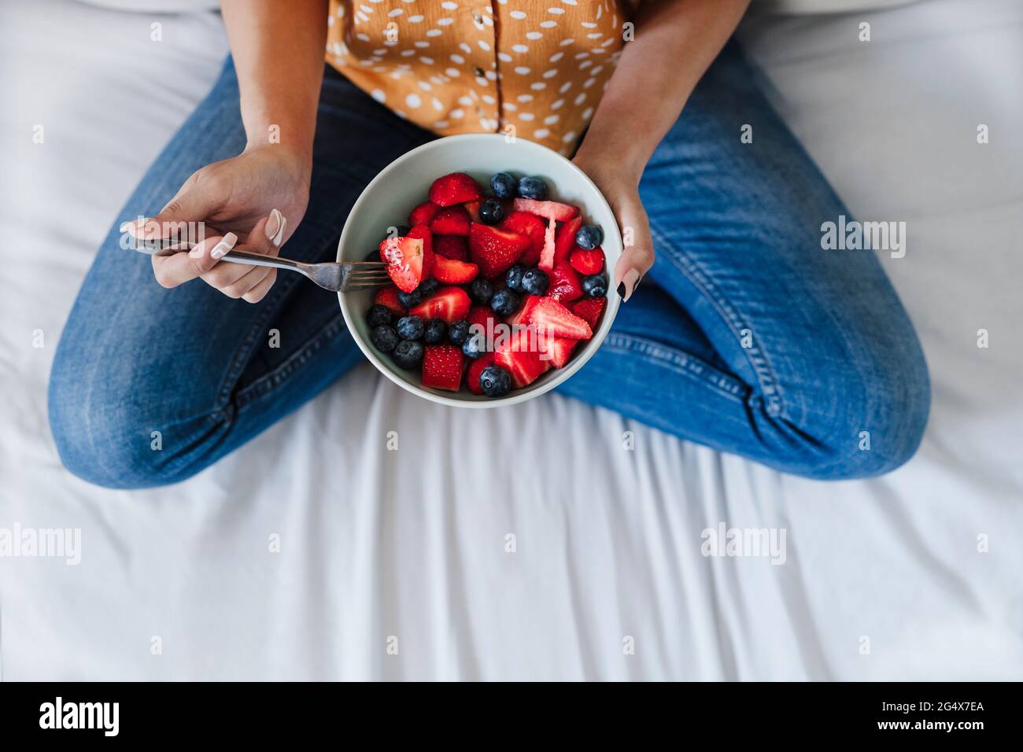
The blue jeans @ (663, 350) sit 82.5 cm from the camera.
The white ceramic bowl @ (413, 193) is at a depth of 68.4 cm.
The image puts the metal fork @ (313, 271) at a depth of 63.7 cm.
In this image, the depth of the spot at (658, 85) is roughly 75.4 cm.
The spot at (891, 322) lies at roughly 82.2 cm from the camera.
